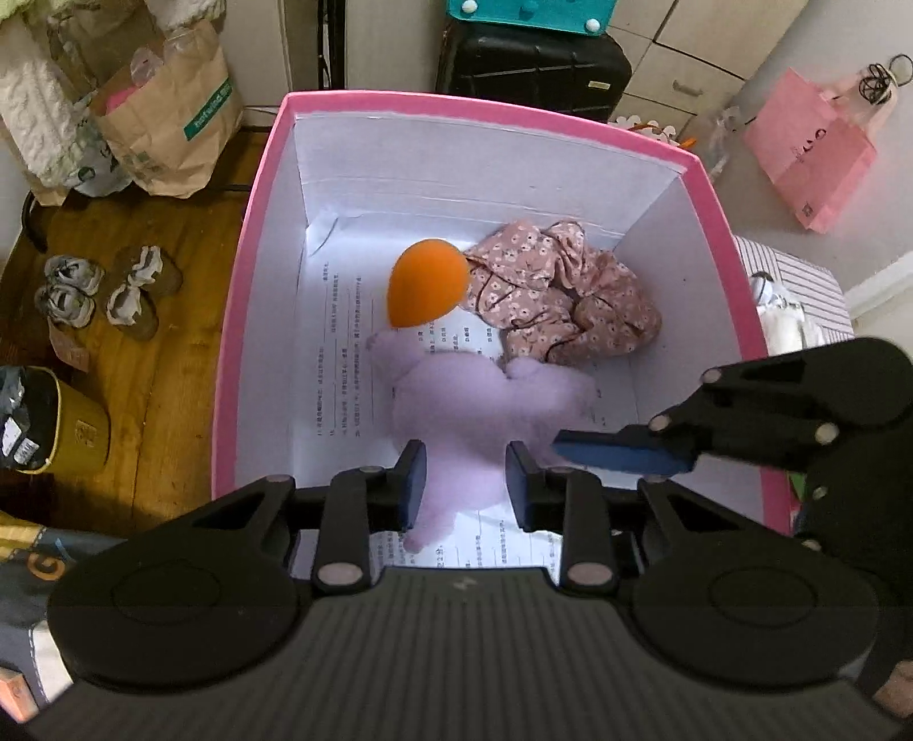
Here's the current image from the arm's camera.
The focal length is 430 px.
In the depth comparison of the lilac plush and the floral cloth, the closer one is the lilac plush.
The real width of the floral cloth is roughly 9cm.
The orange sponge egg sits 21cm from the camera.
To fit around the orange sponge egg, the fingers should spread 4cm.
